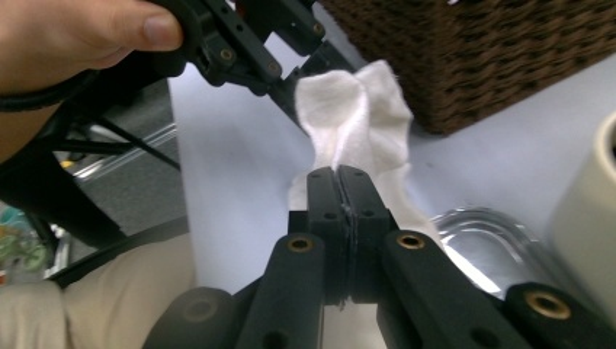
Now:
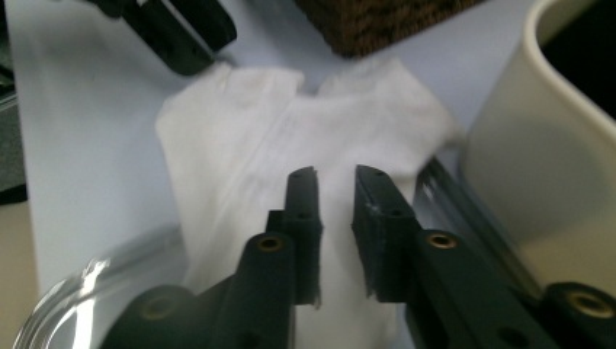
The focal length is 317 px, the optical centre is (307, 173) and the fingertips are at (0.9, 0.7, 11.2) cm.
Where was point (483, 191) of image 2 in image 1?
[574, 261]
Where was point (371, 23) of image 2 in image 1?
[458, 109]
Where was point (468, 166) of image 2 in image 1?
[557, 236]
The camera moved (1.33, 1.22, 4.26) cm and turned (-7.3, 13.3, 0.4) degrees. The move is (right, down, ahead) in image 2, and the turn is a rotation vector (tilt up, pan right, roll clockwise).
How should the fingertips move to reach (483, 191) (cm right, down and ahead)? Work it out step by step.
In image 1: (574, 261)
Lens distortion: small, but the point shifts too little to triangulate reliably
Depth ≈ 13.6 cm
Right of the camera = (x - centre x) · depth / focal length = (483 - 307) · 13.6 / 317 = 7.6 cm
Down from the camera = (y - centre y) · depth / focal length = (191 - 173) · 13.6 / 317 = 0.8 cm
From the fingertips = (right, down, depth) - fingertips = (7.6, 0.8, 13.6) - (0.9, 0.7, 11.2) = (6.7, 0.1, 2.4) cm
Between the fingers? no
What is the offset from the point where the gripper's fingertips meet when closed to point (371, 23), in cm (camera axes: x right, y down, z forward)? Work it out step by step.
In image 1: (458, 109)
Lens distortion: small
Corrected for the turn = (458, 109) rotated by (7.3, -13.3, -0.4) degrees = (378, 72)
Disparity in y = 72 - 23 = 49 px
Pixels from centre = 72 - 173 = -101 px
Depth = (focal length · move down - pixels from centre · move ahead) / disparity = (317 · 1.22 - (-101) · 4.26) / 49 = (386.74 - (-430.26)) / 49 = 817 / 49 = 16.7 cm
Right of the camera = (x - centre x) · depth / focal length = (371 - 307) · 16.7 / 317 = 3.4 cm
Down from the camera = (y - centre y) · depth / focal length = (23 - 173) · 16.7 / 317 = -7.9 cm
From the fingertips = (right, down, depth) - fingertips = (3.4, -7.9, 16.7) - (0.9, 0.7, 11.2) = (2.5, -8.6, 5.5) cm
Between the fingers? no
